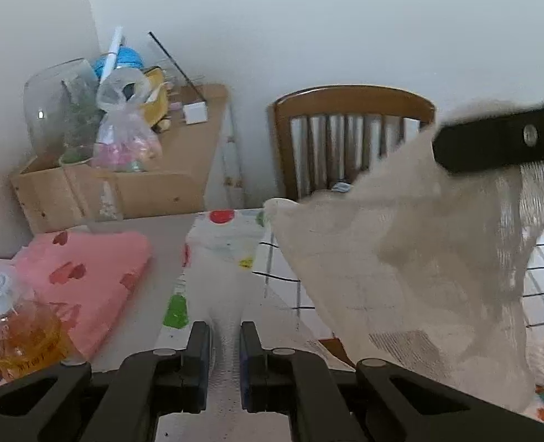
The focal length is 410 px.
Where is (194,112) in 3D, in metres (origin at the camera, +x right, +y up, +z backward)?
(-0.180, 0.260, -0.952)

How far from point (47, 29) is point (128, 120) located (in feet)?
1.233

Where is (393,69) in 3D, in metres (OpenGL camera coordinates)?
(0.366, 0.443, -1.137)

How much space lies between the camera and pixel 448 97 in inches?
46.17

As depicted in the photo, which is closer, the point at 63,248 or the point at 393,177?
the point at 393,177

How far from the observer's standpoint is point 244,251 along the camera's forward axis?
0.553 metres

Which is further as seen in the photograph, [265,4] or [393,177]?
[265,4]

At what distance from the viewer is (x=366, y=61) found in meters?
1.125

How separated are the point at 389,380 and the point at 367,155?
1.155 metres

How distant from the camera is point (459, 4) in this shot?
3.339ft

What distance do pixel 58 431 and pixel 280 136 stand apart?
1.149 meters

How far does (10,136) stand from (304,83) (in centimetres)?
80.9

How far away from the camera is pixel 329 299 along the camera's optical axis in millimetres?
155

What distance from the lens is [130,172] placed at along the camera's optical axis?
0.639 m

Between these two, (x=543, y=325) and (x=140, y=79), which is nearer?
(x=543, y=325)

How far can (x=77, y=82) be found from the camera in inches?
26.61

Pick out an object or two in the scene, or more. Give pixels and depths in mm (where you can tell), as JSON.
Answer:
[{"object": "colourful dotted sheet", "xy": [226, 236], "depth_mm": 588}, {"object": "cream mesh cloth", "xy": [409, 262]}, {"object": "wooden chair", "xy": [348, 129], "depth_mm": 1174}]

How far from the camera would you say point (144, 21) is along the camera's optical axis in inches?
41.28
